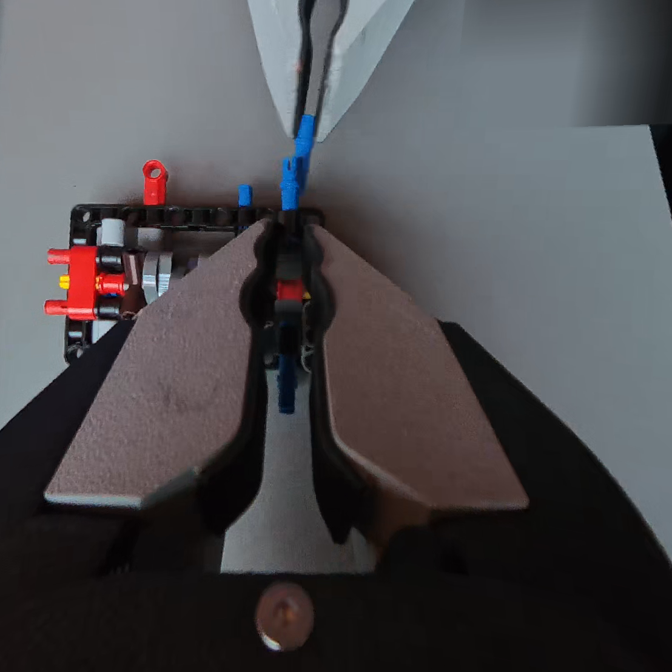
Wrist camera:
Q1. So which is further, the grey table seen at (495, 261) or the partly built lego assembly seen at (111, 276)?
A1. grey table

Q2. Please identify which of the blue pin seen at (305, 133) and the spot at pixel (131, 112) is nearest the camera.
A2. blue pin seen at (305, 133)

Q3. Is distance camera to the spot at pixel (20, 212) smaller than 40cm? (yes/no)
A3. yes

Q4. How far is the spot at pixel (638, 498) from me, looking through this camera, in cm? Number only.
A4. 18.7

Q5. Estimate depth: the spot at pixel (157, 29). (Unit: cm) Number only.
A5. 19.6

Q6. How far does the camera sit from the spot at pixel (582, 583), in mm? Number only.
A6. 63

